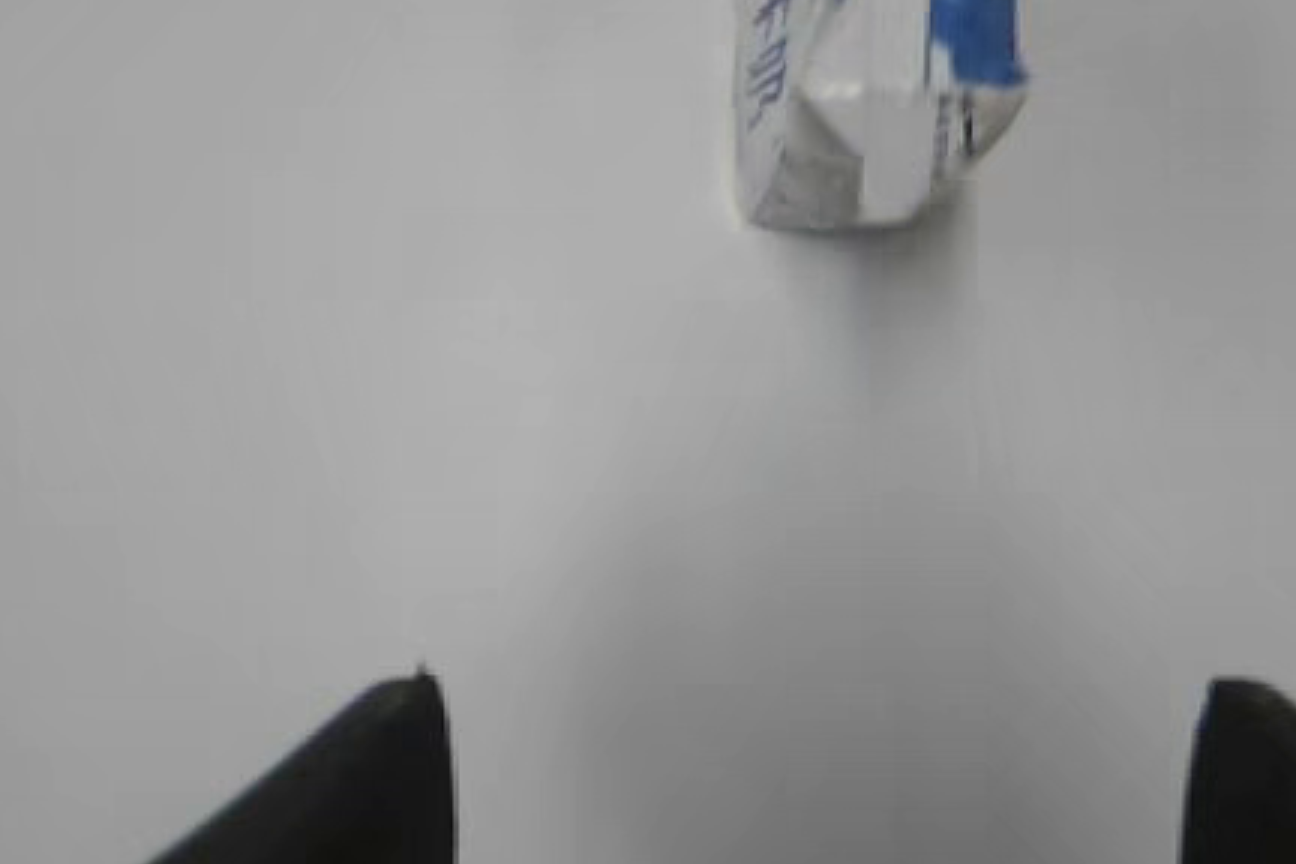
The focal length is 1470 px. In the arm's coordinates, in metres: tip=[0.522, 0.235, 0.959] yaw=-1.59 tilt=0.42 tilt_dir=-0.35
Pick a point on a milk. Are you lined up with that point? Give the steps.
Milk: pixel (877, 25)
Where the gripper would land: (680, 596)
Offset right in the image ≈ 0.020 m
Offset up in the image ≈ 0.088 m
Image right, in the arm's axes = (cos(yaw), sin(yaw)) = (cos(-1.59), sin(-1.59)) = (-0.019, -1.000)
Image up, in the arm's axes = (-sin(yaw), cos(yaw)) = (1.000, -0.019)
Move = offset right * image right + offset up * image up = 0.020 * (-0.019, -1.000) + 0.088 * (1.000, -0.019) = (0.088, -0.022) m
New position = tip + move = (0.522, 0.235) + (0.088, -0.022) = (0.610, 0.213) m
Length of the move = sqrt(0.088^2 + (-0.022)^2) = 0.091 m
Lined up (within 0.02 m)? 0.091 >= 0.02, so no
